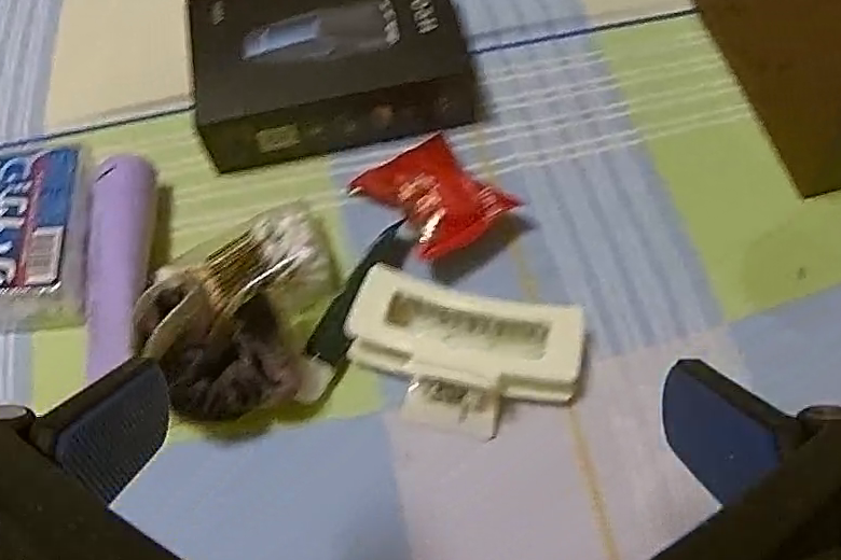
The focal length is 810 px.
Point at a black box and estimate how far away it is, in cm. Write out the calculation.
Position in the image: (331, 59)
Edge pixels: (191, 88), (464, 33)
Apparent size = sqrt((464 - 191)**2 + (88 - 33)**2) = 278 px
Physical size ~ 12.5 cm
Distance from the camera = focal length * physical size / apparent size = 810 * 12.5 / 278 = 36.4 cm
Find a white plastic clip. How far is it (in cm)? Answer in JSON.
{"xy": [471, 339], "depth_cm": 29.5}
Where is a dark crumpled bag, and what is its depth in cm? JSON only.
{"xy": [229, 318], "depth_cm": 28.5}
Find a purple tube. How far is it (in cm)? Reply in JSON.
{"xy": [123, 264], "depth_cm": 32.0}
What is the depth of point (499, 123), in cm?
38.3
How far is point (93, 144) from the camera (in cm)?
38.6
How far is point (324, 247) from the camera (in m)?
0.329
